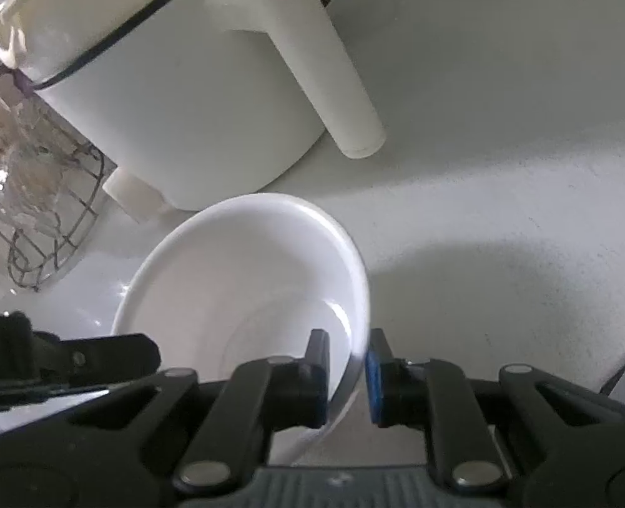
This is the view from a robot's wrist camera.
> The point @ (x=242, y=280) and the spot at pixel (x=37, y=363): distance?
about 90 mm
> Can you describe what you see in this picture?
My gripper is at the rim of a white bowl on a pale surface, next to a larger white container with a handle and a wire basket holding some clear items.
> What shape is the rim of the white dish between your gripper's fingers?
The rim is round.
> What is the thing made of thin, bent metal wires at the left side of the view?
It looks like a wire basket or rack.
